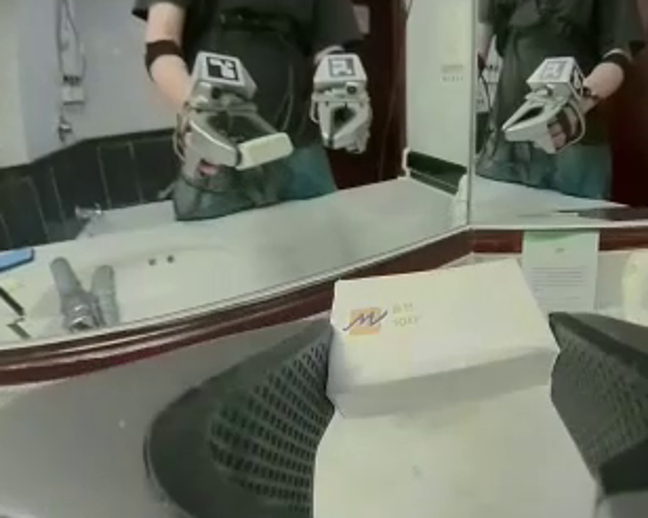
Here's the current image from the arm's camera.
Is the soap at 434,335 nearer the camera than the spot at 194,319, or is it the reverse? The soap at 434,335
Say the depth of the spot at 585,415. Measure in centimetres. 6.8 cm
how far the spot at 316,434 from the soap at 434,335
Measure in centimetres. 4.8 cm
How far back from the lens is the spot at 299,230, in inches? 29.7 in
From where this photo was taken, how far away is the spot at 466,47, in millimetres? 554 mm
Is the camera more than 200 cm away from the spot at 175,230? No
